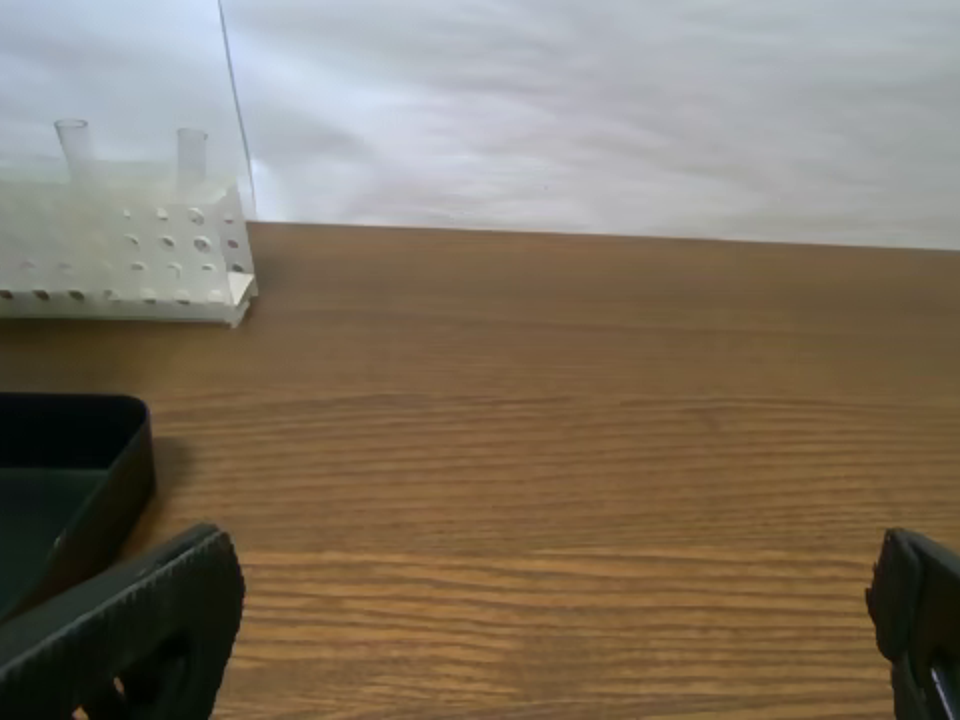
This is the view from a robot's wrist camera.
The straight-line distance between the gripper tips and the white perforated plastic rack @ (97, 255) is 439 mm.
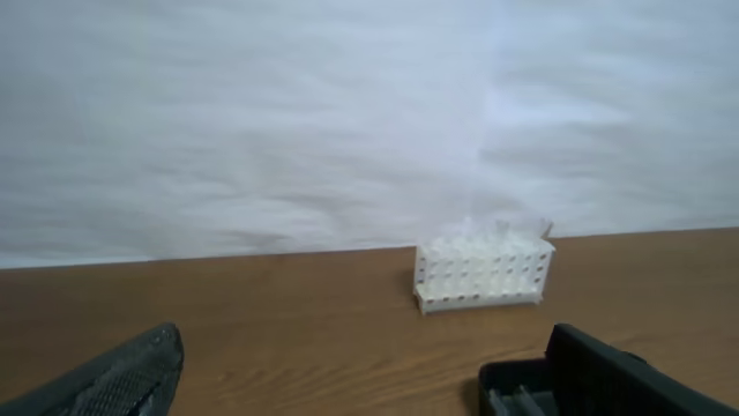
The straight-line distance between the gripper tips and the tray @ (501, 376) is 337 mm.
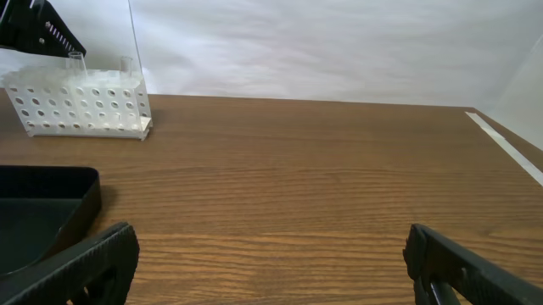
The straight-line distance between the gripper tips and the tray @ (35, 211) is 335 mm.
